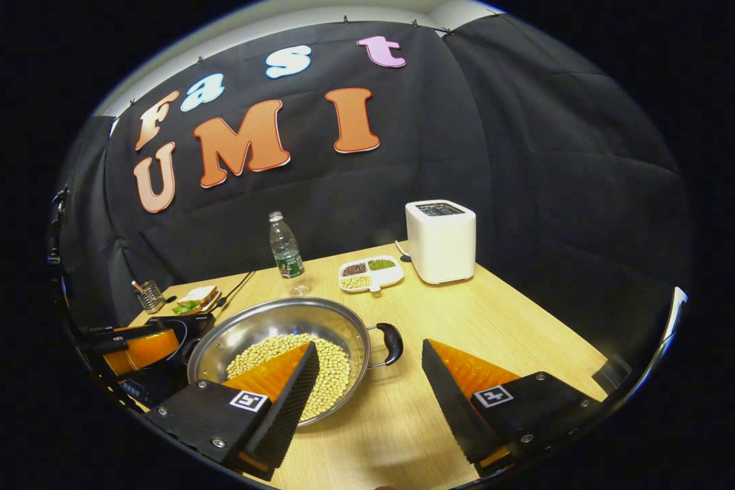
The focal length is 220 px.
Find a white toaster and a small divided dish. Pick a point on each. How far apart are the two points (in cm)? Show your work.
White toaster: pixel (442, 222), depth: about 37.8 cm
Small divided dish: pixel (363, 280), depth: about 49.1 cm
Offset in the image plane: about 19.8 cm
Depth offset = 49.1 - 37.8 = 11.3 cm
Straight-line distance = sqrt(offset in the image plane^2 + depth offset^2) = sqrt(19.8^2 + 11.3^2) = 22.8 cm
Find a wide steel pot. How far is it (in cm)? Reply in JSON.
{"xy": [318, 317], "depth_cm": 32.7}
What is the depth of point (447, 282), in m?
0.44
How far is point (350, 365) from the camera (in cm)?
26.2
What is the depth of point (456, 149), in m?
0.72
